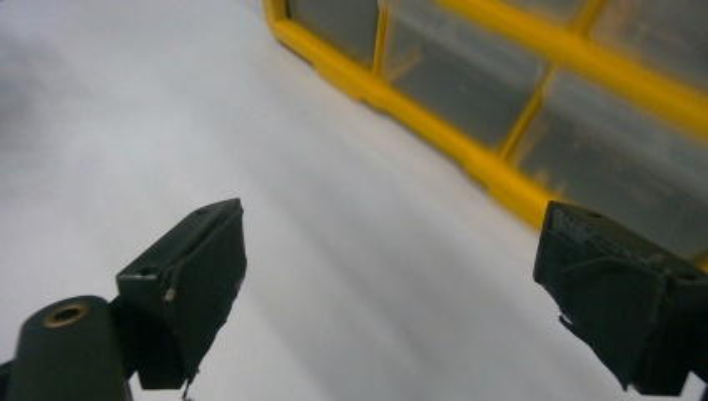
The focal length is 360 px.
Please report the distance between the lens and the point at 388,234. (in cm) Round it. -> Maybe 25 cm.
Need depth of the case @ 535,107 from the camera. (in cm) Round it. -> It's 21 cm away.
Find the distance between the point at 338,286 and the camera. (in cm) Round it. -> Roughly 23 cm.
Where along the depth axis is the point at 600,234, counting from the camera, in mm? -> Close to 73 mm.
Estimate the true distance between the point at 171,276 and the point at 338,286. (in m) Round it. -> Somewhere around 0.17 m.
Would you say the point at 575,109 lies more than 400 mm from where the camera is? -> No
